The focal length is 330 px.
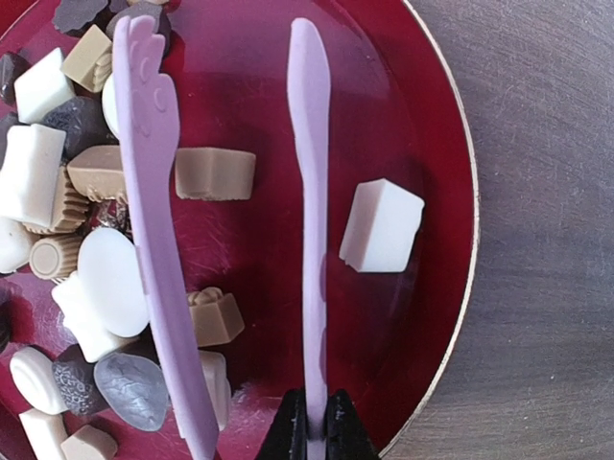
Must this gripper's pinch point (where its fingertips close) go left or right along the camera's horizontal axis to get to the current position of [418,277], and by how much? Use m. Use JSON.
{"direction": "right", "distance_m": 0.038}

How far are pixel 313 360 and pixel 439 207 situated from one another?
0.221 ft

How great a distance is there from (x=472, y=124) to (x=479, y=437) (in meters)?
0.147

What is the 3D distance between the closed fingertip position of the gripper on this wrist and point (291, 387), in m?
0.028

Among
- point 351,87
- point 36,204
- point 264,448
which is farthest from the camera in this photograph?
point 351,87

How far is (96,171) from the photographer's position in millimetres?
92

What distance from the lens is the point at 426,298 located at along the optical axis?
4.29 inches

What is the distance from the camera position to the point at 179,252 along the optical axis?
115 mm

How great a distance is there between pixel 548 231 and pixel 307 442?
131 mm

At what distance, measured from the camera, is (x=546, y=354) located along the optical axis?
0.122 metres

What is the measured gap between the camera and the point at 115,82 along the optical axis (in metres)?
0.062

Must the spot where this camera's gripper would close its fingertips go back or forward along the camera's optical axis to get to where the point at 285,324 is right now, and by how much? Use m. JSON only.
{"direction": "forward", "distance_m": 0.025}

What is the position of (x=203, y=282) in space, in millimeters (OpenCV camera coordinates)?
(-40, 20, 116)

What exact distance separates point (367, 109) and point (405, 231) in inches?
2.03

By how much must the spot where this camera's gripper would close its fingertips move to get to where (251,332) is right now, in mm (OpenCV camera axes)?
(-24, -15, 25)

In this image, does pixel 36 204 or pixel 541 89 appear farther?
pixel 541 89

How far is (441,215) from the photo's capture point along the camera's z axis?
0.349ft

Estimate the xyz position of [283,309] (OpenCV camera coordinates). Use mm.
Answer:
(-10, 30, 117)

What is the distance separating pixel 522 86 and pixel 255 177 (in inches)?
5.07

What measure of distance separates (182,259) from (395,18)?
4.67 inches

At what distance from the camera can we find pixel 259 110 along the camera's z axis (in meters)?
0.116

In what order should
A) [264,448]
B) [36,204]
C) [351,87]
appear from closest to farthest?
[264,448]
[36,204]
[351,87]

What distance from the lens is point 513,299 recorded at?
0.121 metres

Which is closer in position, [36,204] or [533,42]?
[36,204]

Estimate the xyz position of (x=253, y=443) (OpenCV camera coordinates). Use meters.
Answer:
(-0.025, 0.092, 0.117)

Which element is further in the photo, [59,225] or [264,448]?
[59,225]

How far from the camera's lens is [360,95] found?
0.116 metres
